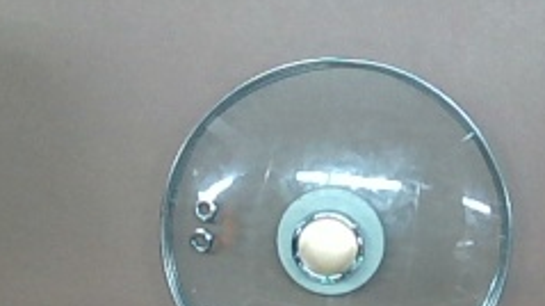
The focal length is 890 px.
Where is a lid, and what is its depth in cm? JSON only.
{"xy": [334, 236], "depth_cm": 55.3}
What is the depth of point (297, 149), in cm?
60.3
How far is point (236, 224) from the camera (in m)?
0.610
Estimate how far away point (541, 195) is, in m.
0.601
